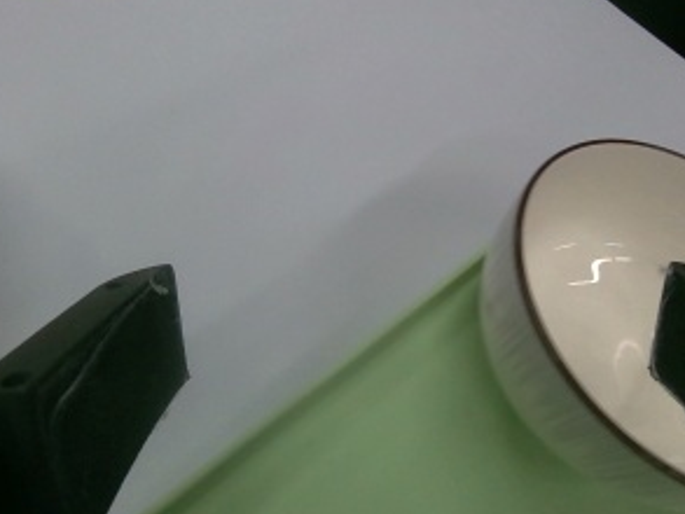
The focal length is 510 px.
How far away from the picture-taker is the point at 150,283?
0.080m

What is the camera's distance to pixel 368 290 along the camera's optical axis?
18.9 cm

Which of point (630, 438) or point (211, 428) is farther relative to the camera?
point (211, 428)

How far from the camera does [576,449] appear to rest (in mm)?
131

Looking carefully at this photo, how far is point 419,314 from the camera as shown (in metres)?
0.178

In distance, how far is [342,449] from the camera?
0.511ft

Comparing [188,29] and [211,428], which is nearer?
[211,428]

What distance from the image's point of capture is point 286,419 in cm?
15.0

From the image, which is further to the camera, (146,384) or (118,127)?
(118,127)

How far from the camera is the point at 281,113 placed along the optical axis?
0.223m

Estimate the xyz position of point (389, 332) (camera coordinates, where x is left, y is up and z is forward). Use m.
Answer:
(-0.016, -0.025, 0.169)

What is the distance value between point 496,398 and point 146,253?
0.132 metres

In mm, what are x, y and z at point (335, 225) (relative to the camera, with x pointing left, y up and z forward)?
(3, 12, 200)

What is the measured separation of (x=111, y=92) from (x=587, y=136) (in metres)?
0.234

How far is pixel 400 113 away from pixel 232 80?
3.10 inches

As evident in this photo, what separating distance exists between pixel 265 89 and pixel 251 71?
0.012 meters

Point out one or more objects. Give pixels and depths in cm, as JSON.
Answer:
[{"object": "tray", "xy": [375, 449], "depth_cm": 15.8}, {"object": "bowl", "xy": [620, 321], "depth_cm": 19.9}]

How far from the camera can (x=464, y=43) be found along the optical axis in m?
0.281
